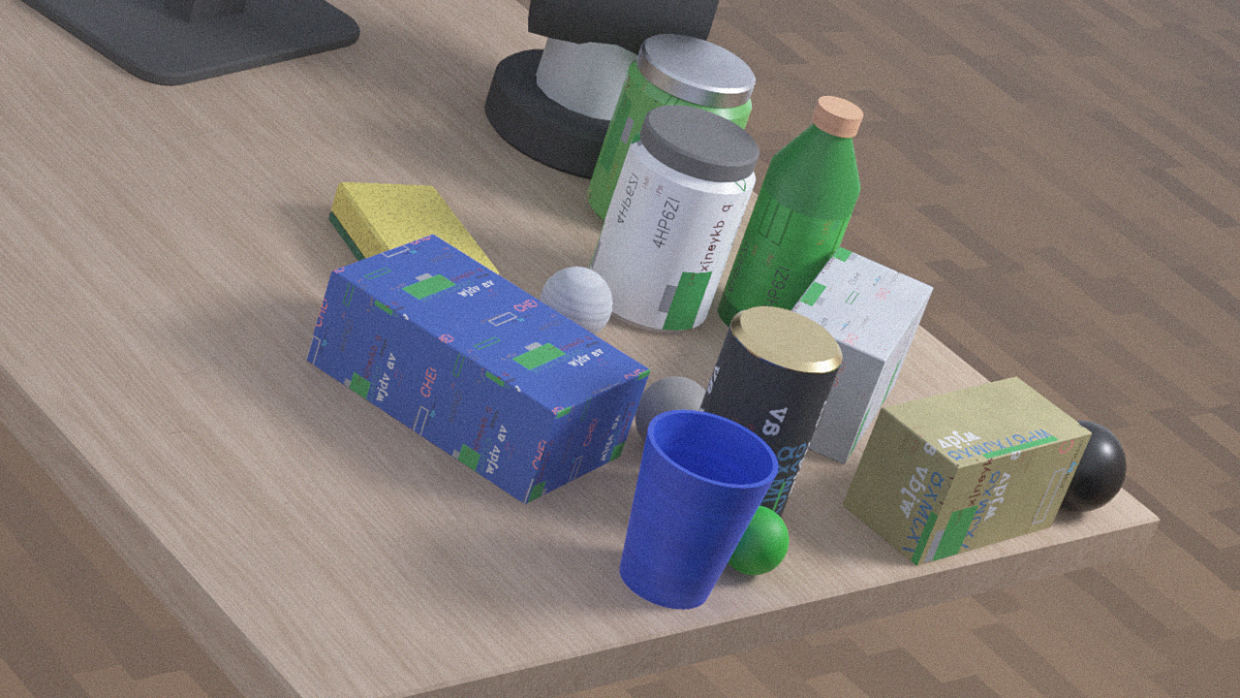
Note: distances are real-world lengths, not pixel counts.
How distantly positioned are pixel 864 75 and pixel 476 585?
2765 millimetres

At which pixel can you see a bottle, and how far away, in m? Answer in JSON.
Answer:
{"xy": [797, 213], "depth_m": 1.941}

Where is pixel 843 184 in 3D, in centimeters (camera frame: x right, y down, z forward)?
(14.1, -10.3, 193.9)

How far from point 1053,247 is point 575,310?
221.2 cm

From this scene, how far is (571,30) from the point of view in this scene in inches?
82.15

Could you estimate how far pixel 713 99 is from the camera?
6.585 feet

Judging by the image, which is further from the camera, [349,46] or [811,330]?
[349,46]

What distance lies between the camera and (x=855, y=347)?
1.848 metres

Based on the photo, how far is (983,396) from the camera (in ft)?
6.082

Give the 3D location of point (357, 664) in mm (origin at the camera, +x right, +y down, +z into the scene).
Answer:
(-132, 159, 1552)

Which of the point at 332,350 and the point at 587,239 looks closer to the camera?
the point at 332,350

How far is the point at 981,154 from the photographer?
4.209 meters

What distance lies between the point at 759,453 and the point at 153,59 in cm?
58.9

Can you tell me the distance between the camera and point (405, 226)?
1.915 meters

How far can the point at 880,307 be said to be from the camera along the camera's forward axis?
1904 millimetres

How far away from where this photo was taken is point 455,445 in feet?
5.730

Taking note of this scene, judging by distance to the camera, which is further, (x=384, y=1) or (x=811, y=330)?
(x=384, y=1)

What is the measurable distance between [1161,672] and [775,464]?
159.7 centimetres
